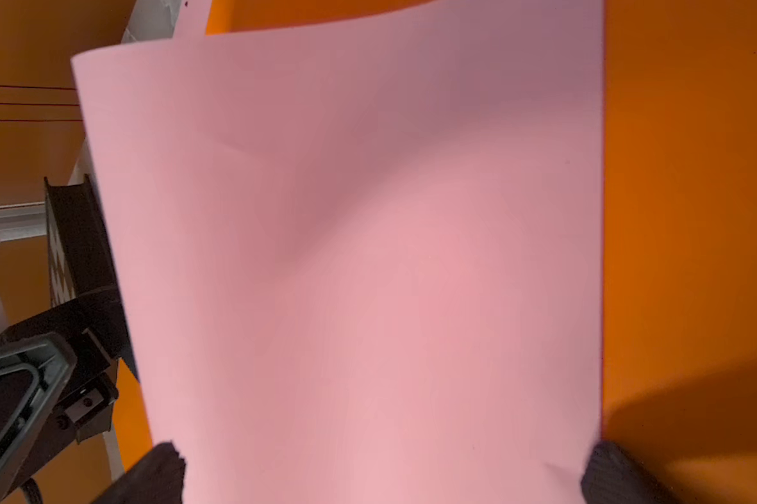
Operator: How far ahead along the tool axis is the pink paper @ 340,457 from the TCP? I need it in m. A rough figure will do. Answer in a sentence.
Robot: Measured along the approach axis, the fingertips are short of the pink paper @ 340,457 by 0.03 m.
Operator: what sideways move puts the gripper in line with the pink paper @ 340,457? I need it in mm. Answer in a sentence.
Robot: The sideways correction needed to align the end effector with the pink paper @ 340,457 is 15 mm left.
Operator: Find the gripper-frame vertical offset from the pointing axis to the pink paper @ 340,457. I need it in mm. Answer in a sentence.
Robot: The gripper's vertical error to the pink paper @ 340,457, expressed in its own frame, is 38 mm down.
